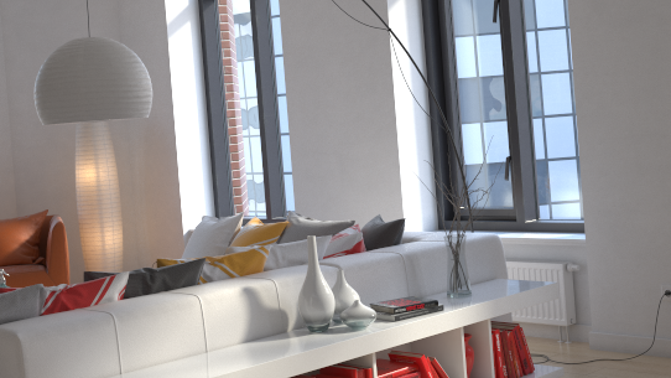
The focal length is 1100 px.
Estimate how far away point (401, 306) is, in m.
4.82
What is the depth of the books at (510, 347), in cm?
532.8
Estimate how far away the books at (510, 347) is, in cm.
535.3
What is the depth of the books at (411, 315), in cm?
485.2
